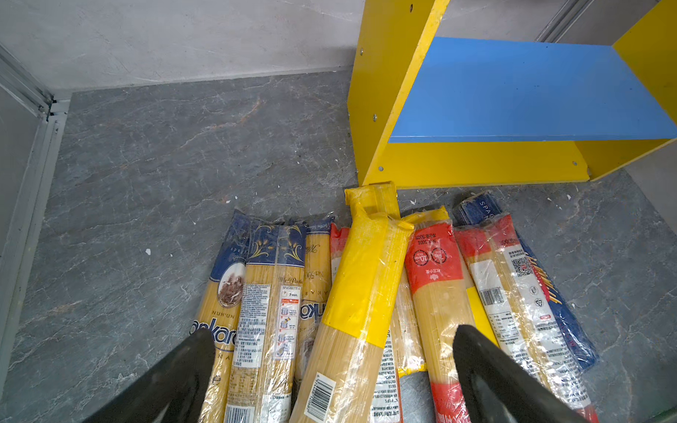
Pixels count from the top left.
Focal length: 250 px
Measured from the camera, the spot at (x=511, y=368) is 7.1 cm away.
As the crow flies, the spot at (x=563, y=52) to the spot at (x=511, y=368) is 60.5 cm.
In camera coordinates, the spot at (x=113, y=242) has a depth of 36.9 cm.
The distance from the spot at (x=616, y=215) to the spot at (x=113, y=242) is 90.3 cm.
